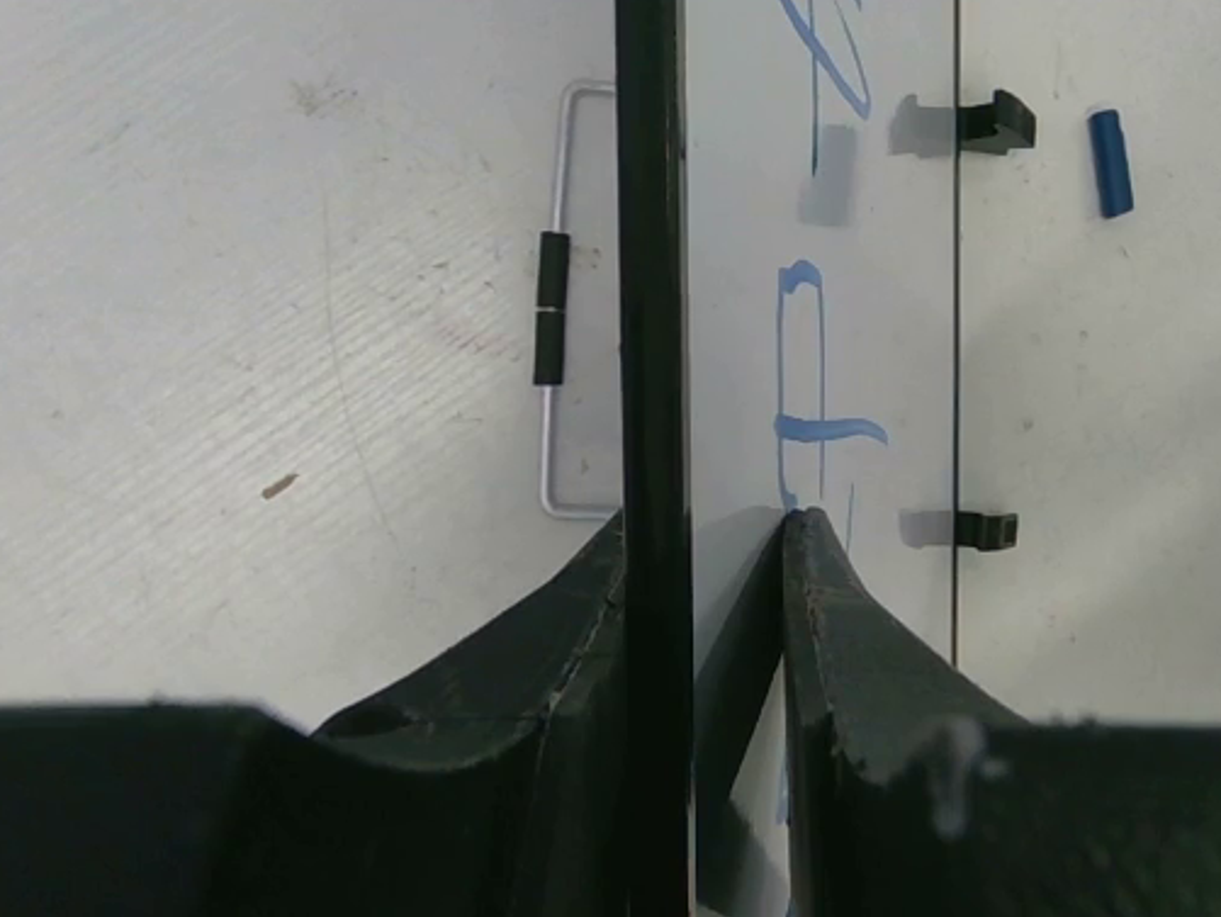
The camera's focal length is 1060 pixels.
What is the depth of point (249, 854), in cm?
3.3
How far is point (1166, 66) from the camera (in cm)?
42.9
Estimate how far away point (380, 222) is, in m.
0.353
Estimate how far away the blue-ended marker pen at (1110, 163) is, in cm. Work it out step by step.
Real size ≈ 4.0 cm
Opposite edges: (1103, 113), (1118, 214)
Size in pixels = √((1118 - 1103)² + (214 - 113)²) = 102 px
Depth = focal length · real size / size in pixels = 1060 · 4.0 / 102 = 41.6 cm
